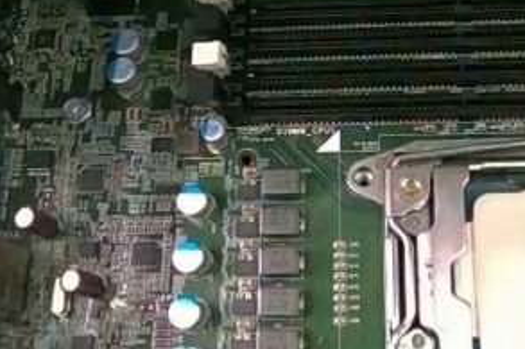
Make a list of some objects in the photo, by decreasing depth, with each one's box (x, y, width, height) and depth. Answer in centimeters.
- cylindrical capacitor: [63, 97, 30, 28], 20.1 cm
- cylindrical capacitor: [111, 29, 34, 35], 19.9 cm
- cylindrical capacitor: [106, 57, 37, 41], 19.7 cm
- cylindrical capacitor: [199, 115, 30, 39], 19.0 cm
- cylindrical capacitor: [176, 183, 39, 39], 18.3 cm
- cylindrical capacitor: [13, 206, 48, 34], 18.1 cm
- cylindrical capacitor: [59, 268, 49, 31], 18.1 cm
- cylindrical capacitor: [172, 240, 41, 36], 17.9 cm
- cylindrical capacitor: [167, 294, 41, 39], 17.5 cm

